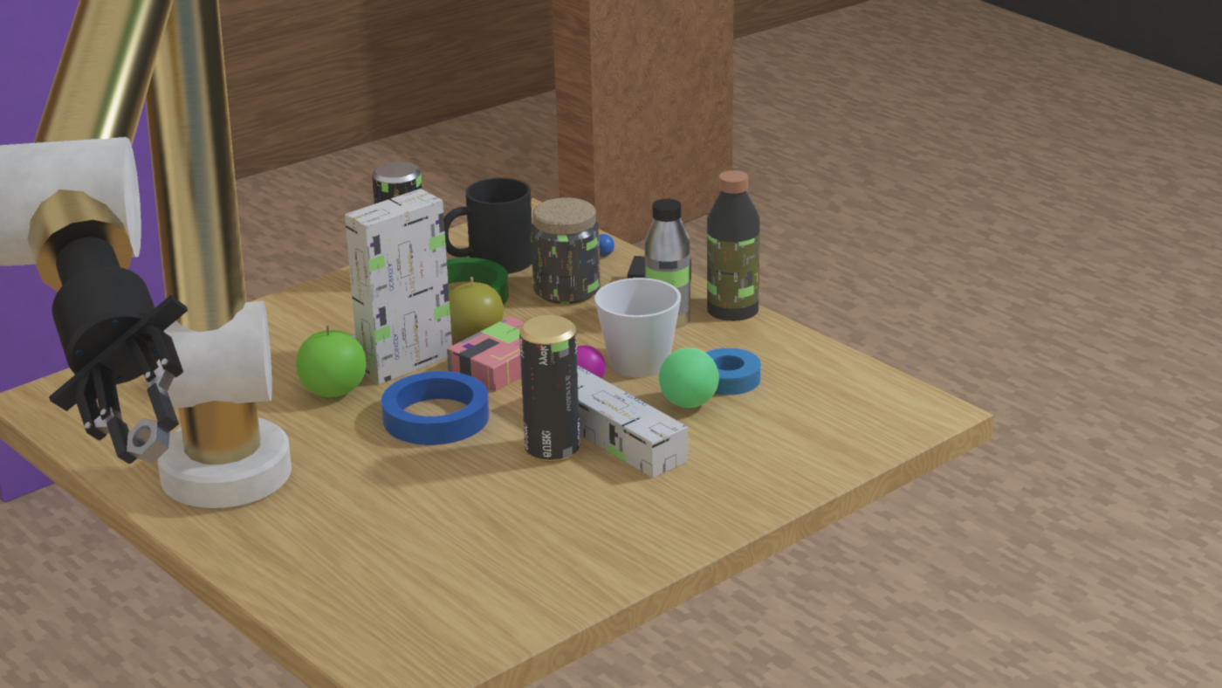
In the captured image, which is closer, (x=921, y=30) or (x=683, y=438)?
(x=683, y=438)

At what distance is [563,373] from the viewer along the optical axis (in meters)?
1.979

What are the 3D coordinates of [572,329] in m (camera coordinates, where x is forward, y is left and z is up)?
(1.976, 0.036, 0.013)

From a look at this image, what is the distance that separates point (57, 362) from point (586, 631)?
1.980 meters

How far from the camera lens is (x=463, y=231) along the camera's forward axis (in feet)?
8.157

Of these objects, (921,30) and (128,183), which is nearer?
(128,183)

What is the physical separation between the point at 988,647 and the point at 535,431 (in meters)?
1.360

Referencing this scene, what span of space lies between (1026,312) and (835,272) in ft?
1.299

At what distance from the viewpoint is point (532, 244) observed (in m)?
2.305

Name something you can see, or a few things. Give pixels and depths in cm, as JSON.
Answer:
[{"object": "box", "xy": [400, 284], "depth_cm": 213.6}, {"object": "nut", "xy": [147, 440], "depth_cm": 146.5}]

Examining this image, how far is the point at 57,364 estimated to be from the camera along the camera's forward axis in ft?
11.623

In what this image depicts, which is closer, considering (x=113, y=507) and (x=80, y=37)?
(x=80, y=37)

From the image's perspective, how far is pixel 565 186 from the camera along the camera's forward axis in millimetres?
4352

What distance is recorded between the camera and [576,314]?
7.523ft

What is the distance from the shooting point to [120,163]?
160.1 centimetres

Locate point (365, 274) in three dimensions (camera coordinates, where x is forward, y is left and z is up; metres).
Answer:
(2.113, 0.244, 0.069)

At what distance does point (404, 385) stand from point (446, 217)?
0.304 meters

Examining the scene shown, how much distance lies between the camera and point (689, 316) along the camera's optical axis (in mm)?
2268
